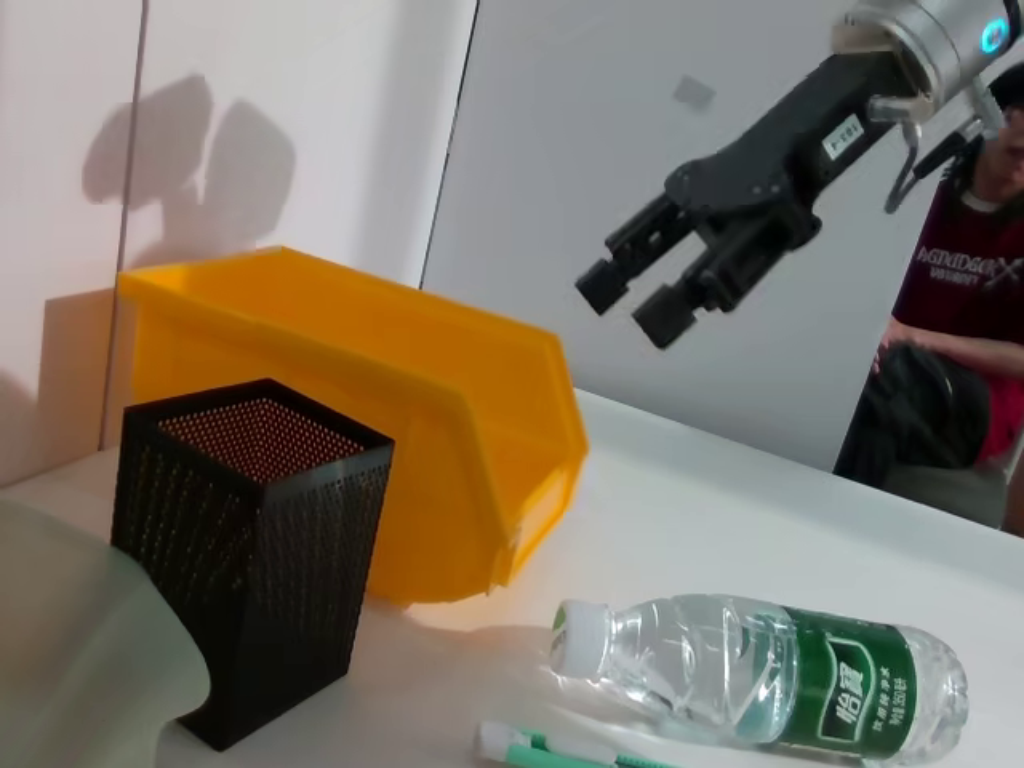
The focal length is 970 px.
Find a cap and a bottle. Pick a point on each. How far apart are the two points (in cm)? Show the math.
Cap: pixel (581, 628), depth ≈ 40.6 cm
Bottle: pixel (748, 671), depth ≈ 40.4 cm
Gap in the image plane ≈ 7.0 cm
Depth gap = 40.6 − 40.4 = 0.2 cm
Total distance = √(gap in the image plane² + depth gap²) = √(7.0² + 0.2²) = 7.0 cm
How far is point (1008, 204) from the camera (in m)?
2.01
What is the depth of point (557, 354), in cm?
53.5
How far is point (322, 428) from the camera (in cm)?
39.4
